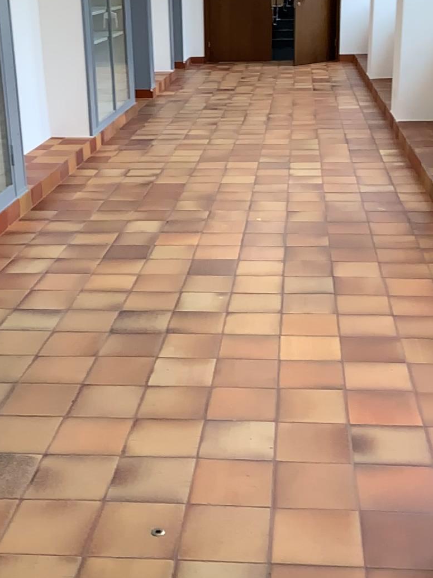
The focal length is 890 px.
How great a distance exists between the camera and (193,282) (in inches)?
174

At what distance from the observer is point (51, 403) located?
3235 millimetres

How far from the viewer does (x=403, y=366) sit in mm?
3483

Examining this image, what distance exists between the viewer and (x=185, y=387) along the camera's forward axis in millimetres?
3354

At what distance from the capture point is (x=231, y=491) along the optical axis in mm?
2694

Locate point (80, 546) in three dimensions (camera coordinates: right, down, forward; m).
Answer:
(-0.37, 0.70, 2.45)

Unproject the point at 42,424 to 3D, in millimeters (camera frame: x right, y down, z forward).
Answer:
(-598, 467, 3090)

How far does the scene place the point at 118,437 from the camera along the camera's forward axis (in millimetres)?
3005

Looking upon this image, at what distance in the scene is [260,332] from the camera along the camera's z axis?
3826mm

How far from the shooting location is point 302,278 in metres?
4.44

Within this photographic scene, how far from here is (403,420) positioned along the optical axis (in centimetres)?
308
